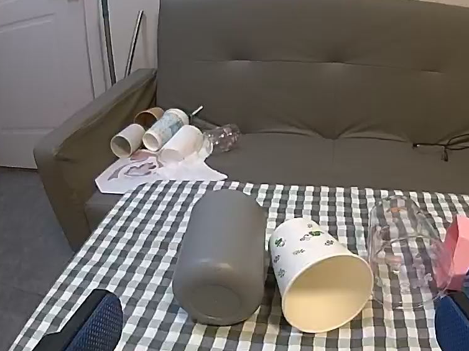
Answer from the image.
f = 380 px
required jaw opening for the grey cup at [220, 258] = 6.9 centimetres
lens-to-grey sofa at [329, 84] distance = 112.5 centimetres
